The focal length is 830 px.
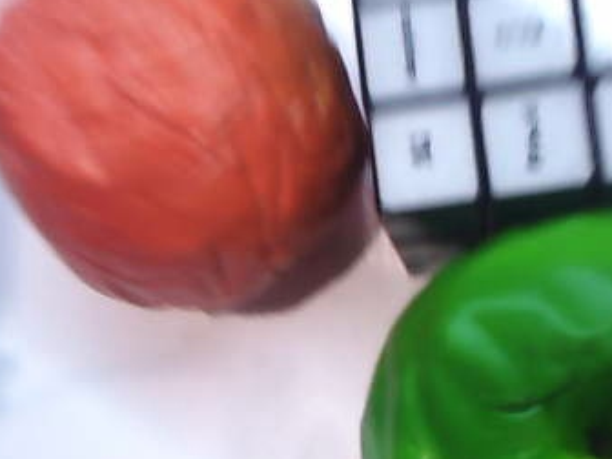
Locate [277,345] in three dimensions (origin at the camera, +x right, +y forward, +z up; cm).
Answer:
(-0.7, 19.9, -2.8)

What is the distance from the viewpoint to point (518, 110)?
139 millimetres

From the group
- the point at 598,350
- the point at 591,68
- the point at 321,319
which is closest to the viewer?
the point at 598,350

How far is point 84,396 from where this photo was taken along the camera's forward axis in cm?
20.5

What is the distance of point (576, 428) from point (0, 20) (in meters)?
0.115

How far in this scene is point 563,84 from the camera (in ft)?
0.454

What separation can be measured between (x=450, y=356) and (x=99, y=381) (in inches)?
4.30

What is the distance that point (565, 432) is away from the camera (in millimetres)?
123

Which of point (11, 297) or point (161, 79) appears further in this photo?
point (11, 297)

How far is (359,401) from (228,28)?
9.3 cm

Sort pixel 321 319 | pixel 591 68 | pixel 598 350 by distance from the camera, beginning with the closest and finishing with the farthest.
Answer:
pixel 598 350 < pixel 591 68 < pixel 321 319

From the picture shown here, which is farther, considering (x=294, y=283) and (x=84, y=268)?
(x=294, y=283)

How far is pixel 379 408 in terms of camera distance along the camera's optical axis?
13.5 centimetres

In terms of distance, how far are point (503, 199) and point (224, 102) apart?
4.9 cm

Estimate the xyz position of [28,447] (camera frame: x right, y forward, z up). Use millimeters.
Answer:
(-67, 206, -53)

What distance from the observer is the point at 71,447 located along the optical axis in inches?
8.01

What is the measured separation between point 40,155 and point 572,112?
0.287ft

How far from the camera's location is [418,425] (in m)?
0.123

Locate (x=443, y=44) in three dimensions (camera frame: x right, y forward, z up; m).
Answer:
(0.024, 0.144, 0.032)

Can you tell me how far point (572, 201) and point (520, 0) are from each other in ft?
0.115

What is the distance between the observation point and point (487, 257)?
5.27 inches

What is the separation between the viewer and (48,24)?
0.144m

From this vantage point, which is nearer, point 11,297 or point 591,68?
point 591,68
